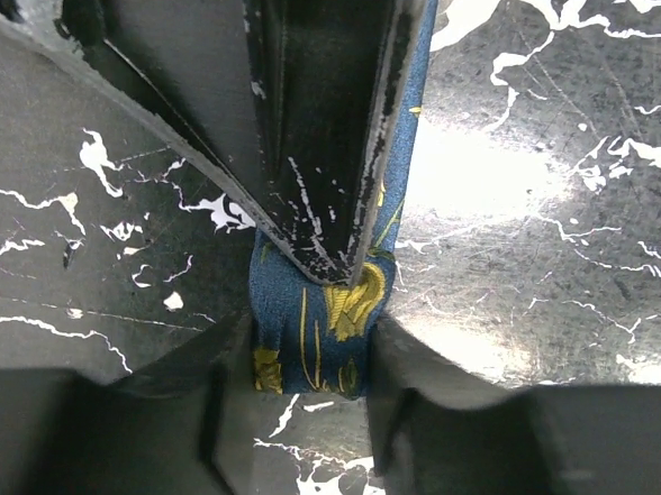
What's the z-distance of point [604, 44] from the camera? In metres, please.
0.144 m or so.
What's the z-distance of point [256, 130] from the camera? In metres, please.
0.084 m or so.
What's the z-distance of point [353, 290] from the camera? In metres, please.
0.116 m or so.
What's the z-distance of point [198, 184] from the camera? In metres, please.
0.147 m or so.
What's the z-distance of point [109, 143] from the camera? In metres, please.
0.144 m or so.
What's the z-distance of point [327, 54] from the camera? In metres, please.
0.070 m or so.
